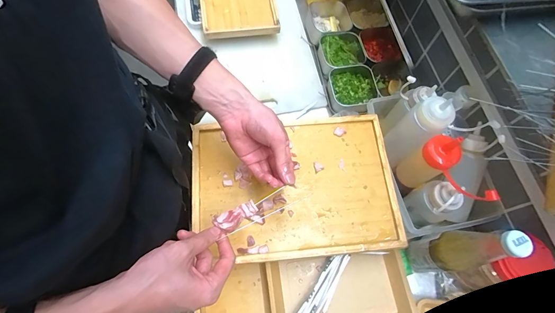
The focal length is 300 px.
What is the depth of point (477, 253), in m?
0.45
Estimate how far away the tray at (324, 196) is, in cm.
54.4
